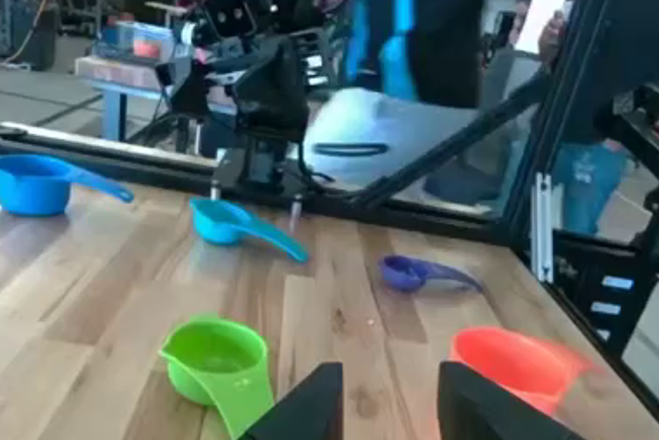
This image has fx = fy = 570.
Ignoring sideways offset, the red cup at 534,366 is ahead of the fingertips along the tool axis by 0.268 m.
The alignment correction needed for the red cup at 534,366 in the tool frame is 0.125 m right and 0.134 m down.
